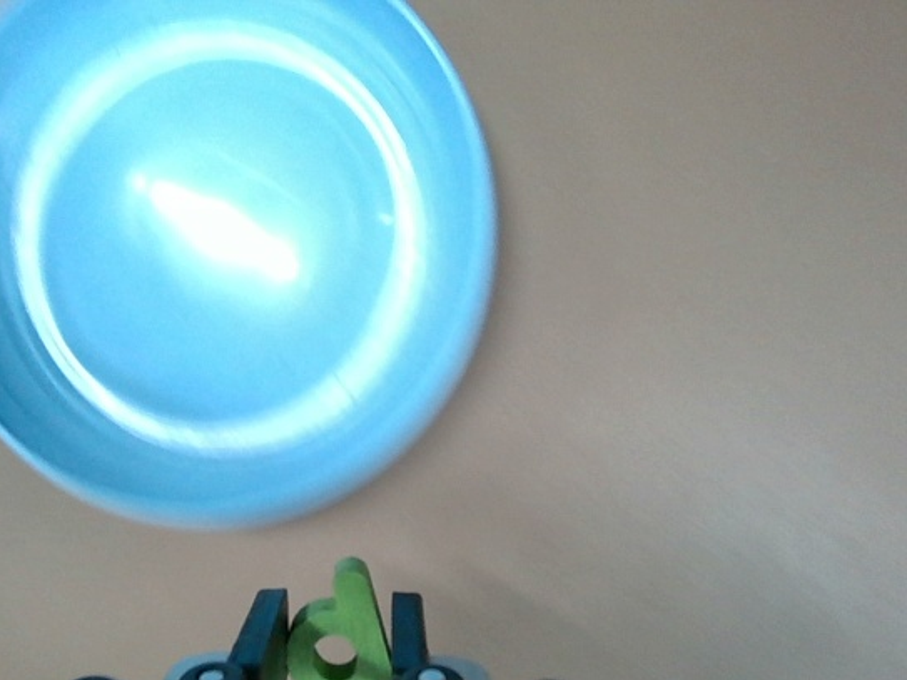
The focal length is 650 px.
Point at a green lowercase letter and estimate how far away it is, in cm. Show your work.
Position in the image: (339, 632)
Edge pixels: (287, 646), (381, 620)
Apparent span = √((381 − 287)² + (646 − 620)²) = 98 px
Real span ≈ 2.3 cm
Distance = focal length × real span ÷ apparent span = 650 × 2.3 ÷ 98 = 15.3 cm
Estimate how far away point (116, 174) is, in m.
0.24
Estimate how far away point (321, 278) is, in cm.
23.4
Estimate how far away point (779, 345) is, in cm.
22.6
